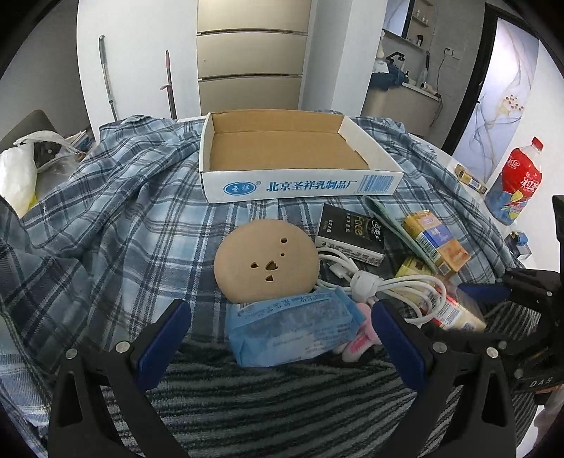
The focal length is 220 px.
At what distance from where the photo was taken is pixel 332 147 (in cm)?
32.3

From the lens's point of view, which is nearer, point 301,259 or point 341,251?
point 301,259

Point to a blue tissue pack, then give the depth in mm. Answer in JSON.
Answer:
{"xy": [293, 331], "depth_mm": 112}

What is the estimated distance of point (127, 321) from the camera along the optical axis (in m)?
0.125

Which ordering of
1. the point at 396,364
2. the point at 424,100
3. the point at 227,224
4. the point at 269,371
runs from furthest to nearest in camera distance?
the point at 424,100, the point at 227,224, the point at 269,371, the point at 396,364

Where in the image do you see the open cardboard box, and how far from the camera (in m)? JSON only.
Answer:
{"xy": [293, 155], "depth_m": 0.290}

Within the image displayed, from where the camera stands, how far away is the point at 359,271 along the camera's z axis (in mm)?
150

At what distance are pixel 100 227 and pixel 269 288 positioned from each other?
182mm

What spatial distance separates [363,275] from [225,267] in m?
0.100

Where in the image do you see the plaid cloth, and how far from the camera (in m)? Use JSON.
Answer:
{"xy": [123, 211], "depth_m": 0.184}

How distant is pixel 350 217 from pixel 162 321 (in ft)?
0.567

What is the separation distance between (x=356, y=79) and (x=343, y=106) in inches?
8.13

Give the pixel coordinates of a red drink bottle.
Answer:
[516, 183]

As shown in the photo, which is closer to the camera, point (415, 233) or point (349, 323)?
point (349, 323)

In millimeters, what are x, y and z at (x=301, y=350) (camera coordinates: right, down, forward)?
(11, 63, 110)

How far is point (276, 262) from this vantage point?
16.0 cm

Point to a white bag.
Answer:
(18,173)

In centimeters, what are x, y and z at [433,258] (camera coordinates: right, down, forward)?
(15.7, 2.1, 18.5)

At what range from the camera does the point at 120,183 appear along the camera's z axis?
0.651 ft

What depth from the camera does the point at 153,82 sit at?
98.1 centimetres

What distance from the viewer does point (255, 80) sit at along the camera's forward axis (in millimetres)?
843

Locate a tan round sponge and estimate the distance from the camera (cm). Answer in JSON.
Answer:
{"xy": [266, 261], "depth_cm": 16.0}

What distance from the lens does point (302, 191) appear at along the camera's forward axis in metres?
0.224
